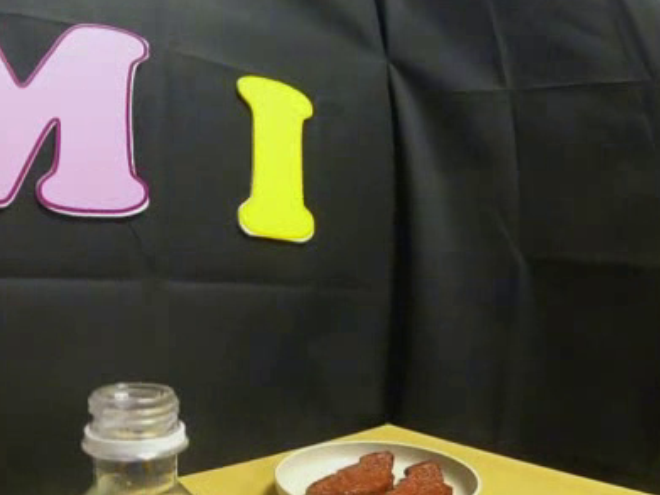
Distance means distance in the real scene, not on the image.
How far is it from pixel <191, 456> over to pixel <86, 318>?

10.3 inches

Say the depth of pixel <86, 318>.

22.3 inches

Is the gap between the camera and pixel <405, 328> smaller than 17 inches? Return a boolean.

False

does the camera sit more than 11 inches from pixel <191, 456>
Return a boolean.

True

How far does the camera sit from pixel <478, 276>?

41.9 inches

